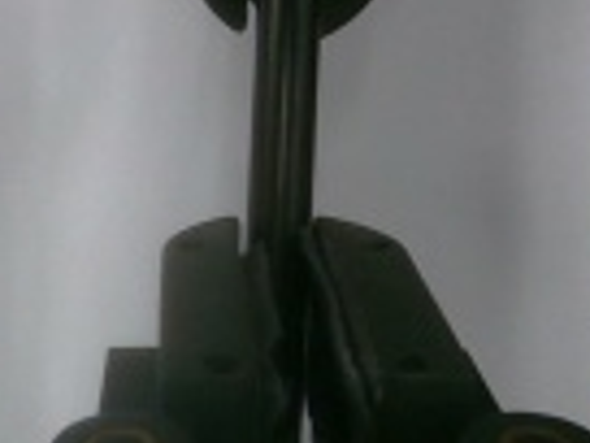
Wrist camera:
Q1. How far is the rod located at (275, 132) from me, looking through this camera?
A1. 9.7 centimetres

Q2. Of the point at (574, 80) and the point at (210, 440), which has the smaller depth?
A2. The point at (210, 440)

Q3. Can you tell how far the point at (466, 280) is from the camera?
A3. 17.5 centimetres

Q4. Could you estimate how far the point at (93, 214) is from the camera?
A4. 15.9 centimetres

